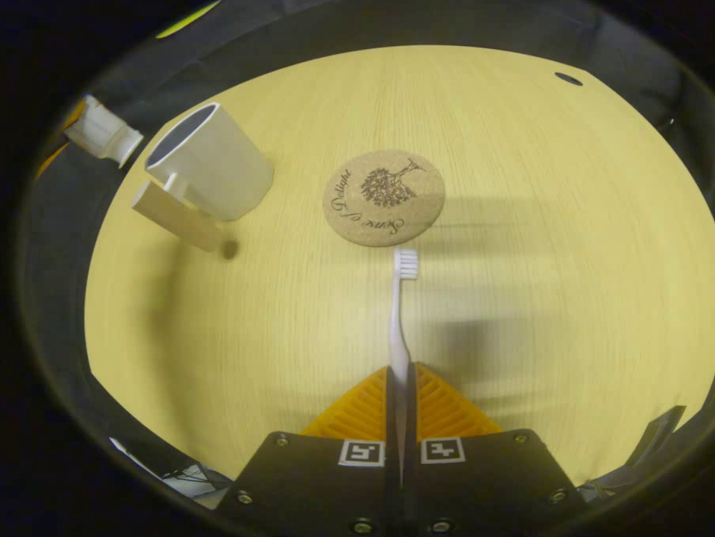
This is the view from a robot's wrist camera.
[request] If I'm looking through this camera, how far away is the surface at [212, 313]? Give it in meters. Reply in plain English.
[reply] The surface at [212, 313] sits 0.194 meters from the camera.
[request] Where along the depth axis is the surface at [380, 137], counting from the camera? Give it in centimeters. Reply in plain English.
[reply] The distance from the camera to the surface at [380, 137] is 20.7 centimeters.
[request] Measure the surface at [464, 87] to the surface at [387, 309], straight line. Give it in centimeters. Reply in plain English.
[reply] Going straight from the surface at [464, 87] to the surface at [387, 309] covers 30.3 centimeters.
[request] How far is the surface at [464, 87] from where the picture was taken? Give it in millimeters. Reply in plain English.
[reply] The distance from the camera to the surface at [464, 87] is 213 millimeters.
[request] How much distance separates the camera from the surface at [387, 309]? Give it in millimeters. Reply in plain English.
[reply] In this image, the depth of the surface at [387, 309] is roughly 157 millimeters.
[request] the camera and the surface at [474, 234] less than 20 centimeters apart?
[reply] yes
